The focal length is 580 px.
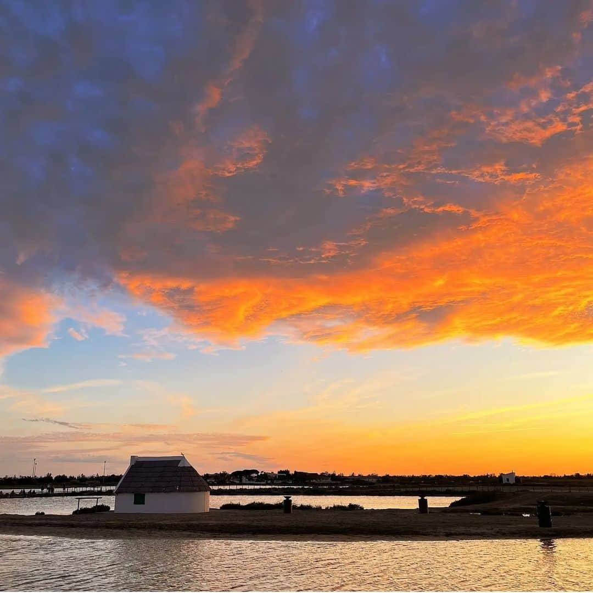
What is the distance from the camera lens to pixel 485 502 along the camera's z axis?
58438 millimetres

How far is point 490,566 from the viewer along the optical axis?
20.6m

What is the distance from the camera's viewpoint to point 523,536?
93.7ft

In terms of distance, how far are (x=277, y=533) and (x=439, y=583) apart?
1600 centimetres

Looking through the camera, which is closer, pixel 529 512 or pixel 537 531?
pixel 537 531

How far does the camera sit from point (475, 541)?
91.1 ft

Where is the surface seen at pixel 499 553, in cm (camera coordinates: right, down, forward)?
(829, 1049, 2359)

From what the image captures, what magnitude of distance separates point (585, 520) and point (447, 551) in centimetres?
1502

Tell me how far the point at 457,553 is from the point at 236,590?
10.9 meters

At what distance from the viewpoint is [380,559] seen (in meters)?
22.6

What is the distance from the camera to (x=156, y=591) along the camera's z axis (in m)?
16.9

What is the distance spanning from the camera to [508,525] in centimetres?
3272

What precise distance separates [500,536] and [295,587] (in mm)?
15571

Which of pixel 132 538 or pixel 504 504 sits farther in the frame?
pixel 504 504

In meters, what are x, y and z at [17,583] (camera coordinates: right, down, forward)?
(-8.74, 9.02, 18.16)

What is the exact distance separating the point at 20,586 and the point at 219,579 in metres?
6.08

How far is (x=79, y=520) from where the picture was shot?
135 ft

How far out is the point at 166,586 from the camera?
17.7m

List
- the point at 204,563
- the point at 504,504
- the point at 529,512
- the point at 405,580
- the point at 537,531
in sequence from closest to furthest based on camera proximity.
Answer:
the point at 405,580 < the point at 204,563 < the point at 537,531 < the point at 529,512 < the point at 504,504

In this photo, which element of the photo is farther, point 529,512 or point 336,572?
point 529,512

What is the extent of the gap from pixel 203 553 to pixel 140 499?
85.2 feet

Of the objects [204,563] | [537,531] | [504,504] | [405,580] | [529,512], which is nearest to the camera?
[405,580]

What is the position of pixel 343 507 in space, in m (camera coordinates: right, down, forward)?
(4.53, 20.08, 55.19)
